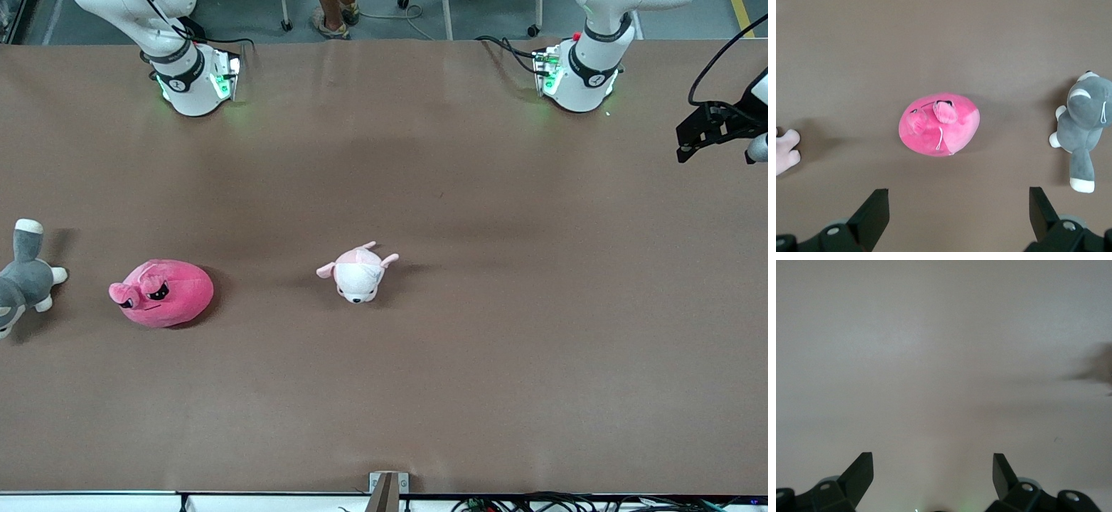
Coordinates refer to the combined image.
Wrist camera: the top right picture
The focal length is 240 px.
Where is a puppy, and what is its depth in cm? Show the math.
Location: (785, 149)
Opposite edges: (788, 129), (788, 168)
Size in pixels = 168 - 129 = 39 px
Real size ~ 10.0 cm
Depth = focal length * real size / size in pixels = 240 * 10.0 / 39 = 61.5 cm
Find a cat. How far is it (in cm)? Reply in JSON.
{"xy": [1090, 123], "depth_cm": 50.7}
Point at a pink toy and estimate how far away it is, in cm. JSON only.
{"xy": [939, 124], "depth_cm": 48.1}
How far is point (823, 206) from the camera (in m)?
0.643
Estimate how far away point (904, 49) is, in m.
0.633
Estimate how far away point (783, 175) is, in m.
0.641
